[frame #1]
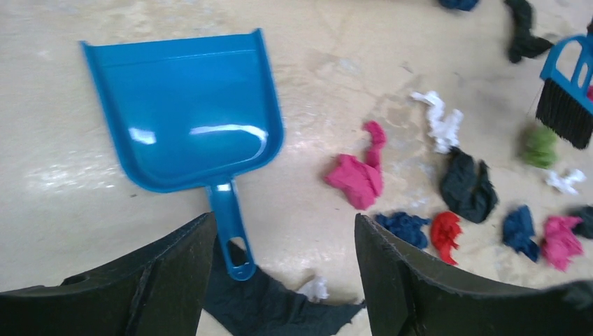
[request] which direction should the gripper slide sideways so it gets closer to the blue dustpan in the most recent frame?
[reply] left
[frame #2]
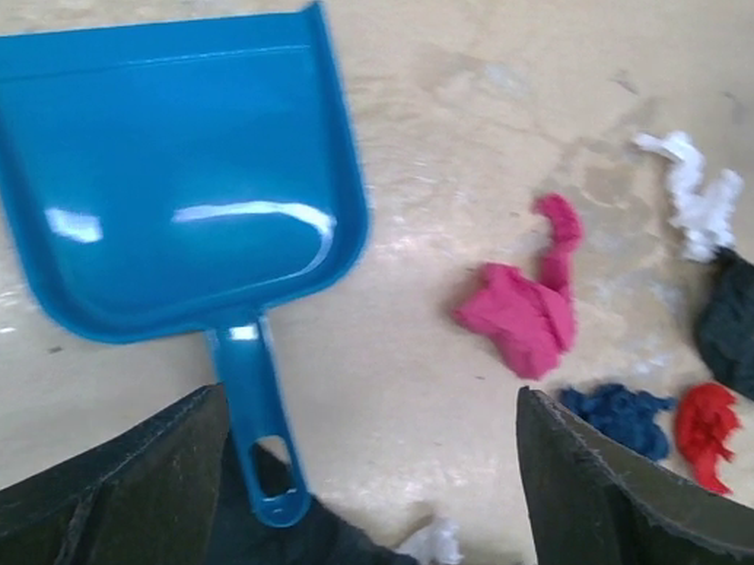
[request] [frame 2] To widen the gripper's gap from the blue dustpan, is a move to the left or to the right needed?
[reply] right
